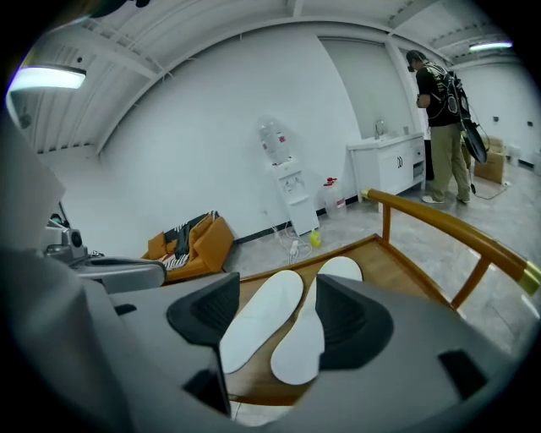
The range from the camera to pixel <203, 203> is 1.58 metres.
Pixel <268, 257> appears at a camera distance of 1.38 metres.
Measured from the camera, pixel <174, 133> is 1.19 metres away.
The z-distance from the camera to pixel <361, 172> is 1.35 metres.
